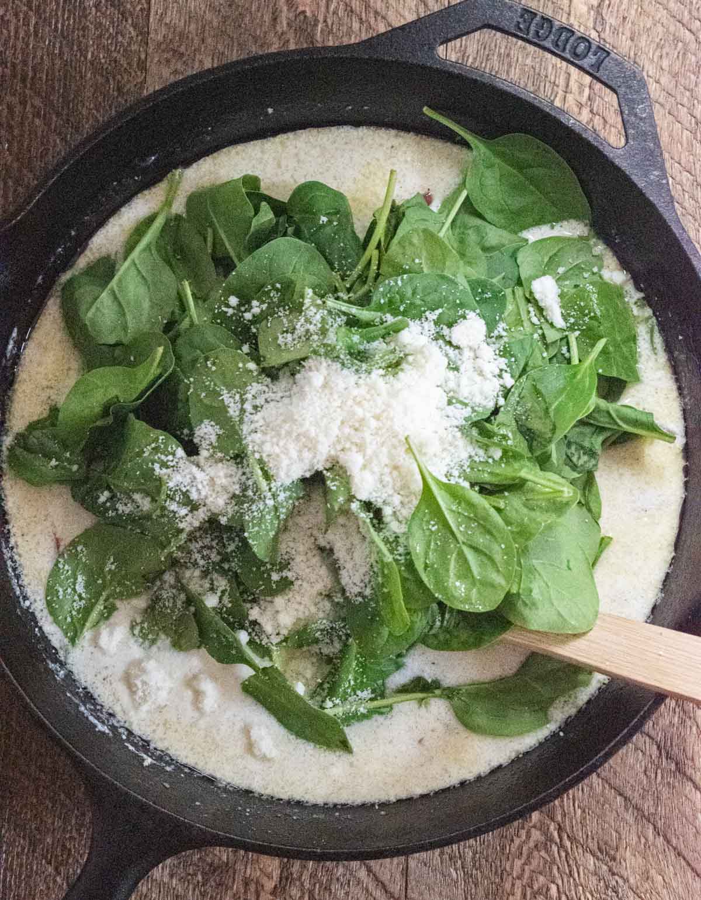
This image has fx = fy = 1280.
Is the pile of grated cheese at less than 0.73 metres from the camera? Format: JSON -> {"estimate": true}
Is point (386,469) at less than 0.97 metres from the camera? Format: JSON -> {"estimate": true}
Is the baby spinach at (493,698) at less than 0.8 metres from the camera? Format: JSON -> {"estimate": true}
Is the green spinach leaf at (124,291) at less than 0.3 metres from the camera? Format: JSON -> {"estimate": false}
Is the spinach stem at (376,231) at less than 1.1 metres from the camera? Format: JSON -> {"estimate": true}
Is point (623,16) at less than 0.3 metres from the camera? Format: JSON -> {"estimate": false}
